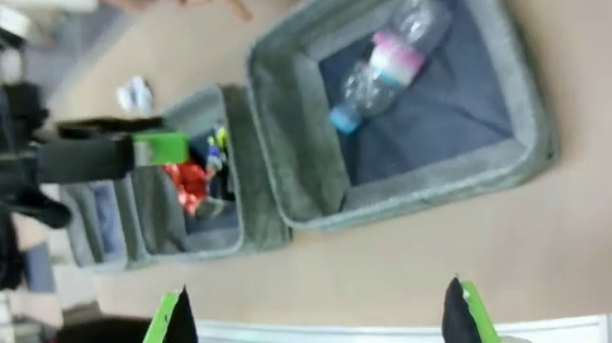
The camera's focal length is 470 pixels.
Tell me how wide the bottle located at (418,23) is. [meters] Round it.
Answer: 0.05 meters
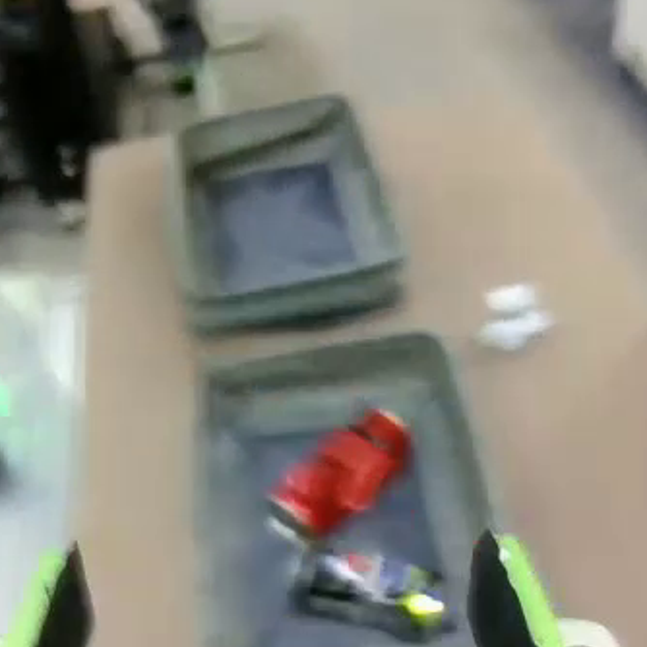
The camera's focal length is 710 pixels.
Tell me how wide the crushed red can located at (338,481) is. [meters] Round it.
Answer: 0.06 meters
